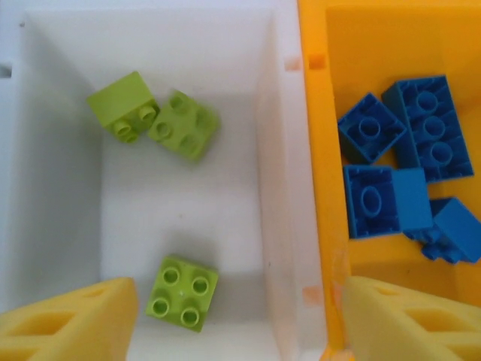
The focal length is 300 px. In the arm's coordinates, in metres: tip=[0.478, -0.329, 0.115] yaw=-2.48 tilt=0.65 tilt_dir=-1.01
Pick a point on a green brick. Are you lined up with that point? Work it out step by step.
Green brick: pixel (184, 286)
Going straight down, the gripper lands at: (226, 268)
Gap right in the image ≈ -0.023 m
Gap up in the image ≈ -0.007 m
Image right, in the arm's axes = (cos(yaw), sin(yaw)) = (cos(-2.48), sin(-2.48)) = (-0.789, -0.614)
Image up, in the arm's axes = (-sin(yaw), cos(yaw)) = (0.614, -0.789)
Move = gap right × image right + gap up × image up = -0.023 × (-0.789, -0.614) + (-0.007) × (0.614, -0.789) = (0.014, 0.020) m
New position = tip + move = (0.478, -0.329) + (0.014, 0.020) = (0.492, -0.309) m
Distance to move = √(0.014² + 0.020²) = 0.024 m
Lined up (within 0.02 m)? 0.024 ≥ 0.02, so no
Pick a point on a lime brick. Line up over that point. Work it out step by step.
Lime brick: pixel (186, 124)
Going straight down, the gripper lands at: (226, 268)
Gap right in the image ≈ -0.024 m
Gap up in the image ≈ 0.081 m
Image right, in the arm's axes = (cos(yaw), sin(yaw)) = (cos(-2.48), sin(-2.48)) = (-0.789, -0.614)
Image up, in the arm's axes = (-sin(yaw), cos(yaw)) = (0.614, -0.789)
Move = gap right × image right + gap up × image up = -0.024 × (-0.789, -0.614) + 0.081 × (0.614, -0.789) = (0.069, -0.049) m
New position = tip + move = (0.478, -0.329) + (0.069, -0.049) = (0.547, -0.378) m
Distance to move = √(0.069² + (-0.049)²) = 0.085 m
Lined up to begin with (within 0.02 m)? 0.085 ≥ 0.02, so no
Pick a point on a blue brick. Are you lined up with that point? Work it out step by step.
Blue brick: pixel (370, 129)
Going straight down, the gripper lands at: (226, 268)
Gap right in the image ≈ 0.081 m
Gap up in the image ≈ 0.079 m
Image right, in the arm's axes = (cos(yaw), sin(yaw)) = (cos(-2.48), sin(-2.48)) = (-0.789, -0.614)
Image up, in the arm's axes = (-sin(yaw), cos(yaw)) = (0.614, -0.789)
Move = gap right × image right + gap up × image up = 0.081 × (-0.789, -0.614) + 0.079 × (0.614, -0.789) = (-0.015, -0.112) m
New position = tip + move = (0.478, -0.329) + (-0.015, -0.112) = (0.463, -0.441) m
Distance to move = √((-0.015)² + (-0.112)²) = 0.113 m
Lined up (within 0.02 m)? 0.113 ≥ 0.02, so no
